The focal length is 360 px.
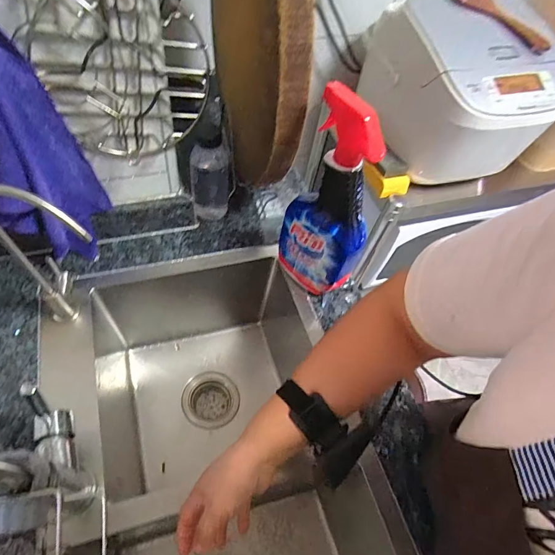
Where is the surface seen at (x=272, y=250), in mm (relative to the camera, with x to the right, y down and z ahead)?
(-12, -44, 640)

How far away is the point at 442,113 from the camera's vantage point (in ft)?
2.121

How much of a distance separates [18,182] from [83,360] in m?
0.244

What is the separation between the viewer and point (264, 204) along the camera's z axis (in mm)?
732

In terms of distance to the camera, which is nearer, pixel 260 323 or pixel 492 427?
pixel 492 427

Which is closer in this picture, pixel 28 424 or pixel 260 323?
pixel 28 424

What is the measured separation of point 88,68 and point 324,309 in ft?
1.451

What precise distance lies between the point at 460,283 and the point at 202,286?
597mm

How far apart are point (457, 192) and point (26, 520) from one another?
2.870 ft

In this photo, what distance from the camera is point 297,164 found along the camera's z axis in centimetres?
117.3

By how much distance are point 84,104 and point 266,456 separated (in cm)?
46.0

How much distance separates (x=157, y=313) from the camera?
30.75 inches

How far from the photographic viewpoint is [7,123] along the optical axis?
0.388 meters

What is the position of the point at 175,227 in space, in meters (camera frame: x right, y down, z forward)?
(-0.183, -0.085, 0.631)

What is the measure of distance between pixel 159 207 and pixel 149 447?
1.414 feet

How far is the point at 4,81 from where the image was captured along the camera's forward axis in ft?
1.232

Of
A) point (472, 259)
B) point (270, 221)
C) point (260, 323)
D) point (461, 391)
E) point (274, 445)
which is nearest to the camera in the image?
point (472, 259)

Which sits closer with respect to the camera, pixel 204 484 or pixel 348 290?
pixel 204 484

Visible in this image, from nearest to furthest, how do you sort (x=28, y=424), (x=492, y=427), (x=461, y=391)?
(x=492, y=427), (x=28, y=424), (x=461, y=391)

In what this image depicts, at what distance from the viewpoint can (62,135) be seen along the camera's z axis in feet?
1.465

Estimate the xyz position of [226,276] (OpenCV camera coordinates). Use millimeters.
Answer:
(-119, 1, 801)

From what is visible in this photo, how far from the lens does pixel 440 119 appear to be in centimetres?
65.0

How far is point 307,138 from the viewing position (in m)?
1.089
